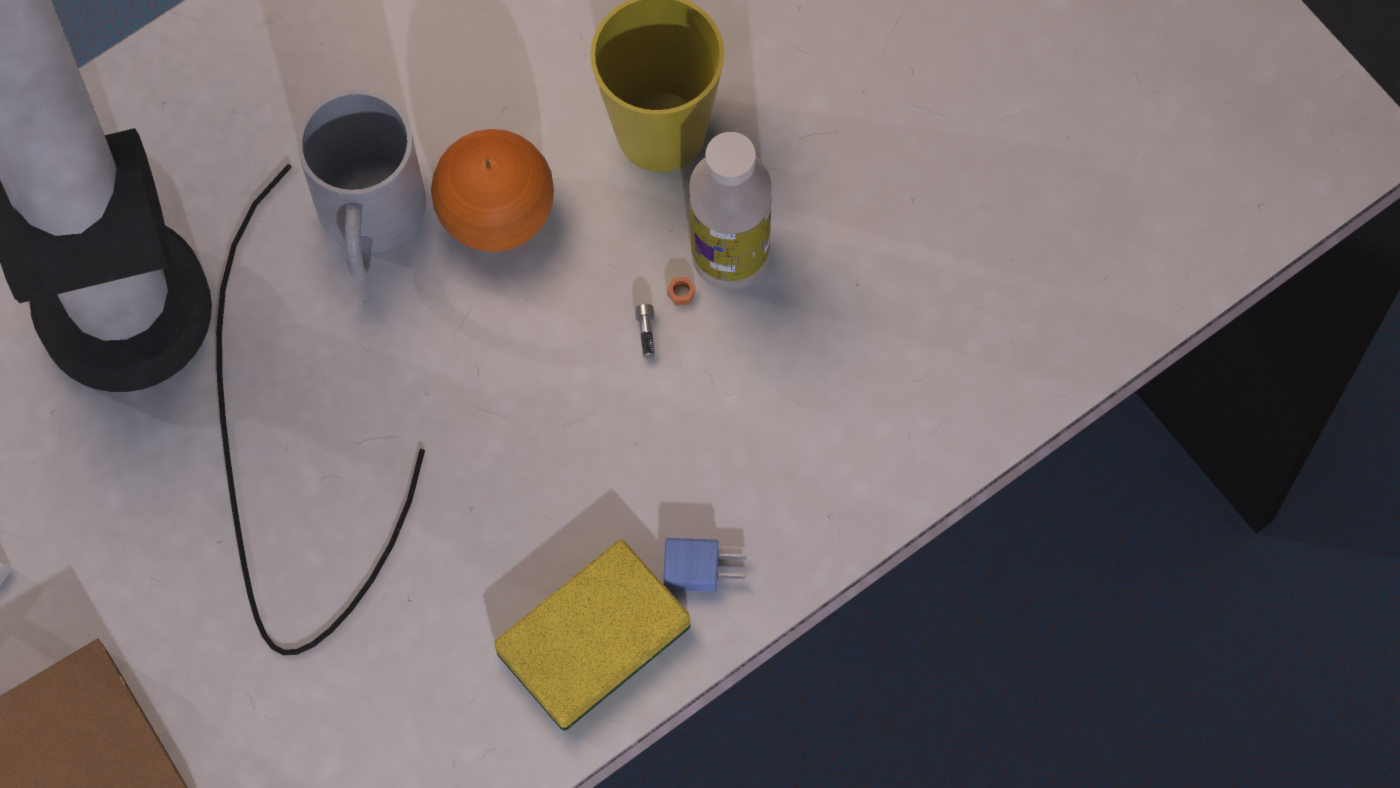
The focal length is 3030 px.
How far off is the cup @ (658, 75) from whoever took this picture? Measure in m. 1.98 metres
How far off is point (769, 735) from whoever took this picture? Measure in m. 2.67 metres
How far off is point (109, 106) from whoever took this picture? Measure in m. 2.01 metres
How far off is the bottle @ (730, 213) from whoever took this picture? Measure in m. 1.85 metres
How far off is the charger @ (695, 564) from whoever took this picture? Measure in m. 1.87 metres
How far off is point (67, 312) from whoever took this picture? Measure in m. 1.91 metres
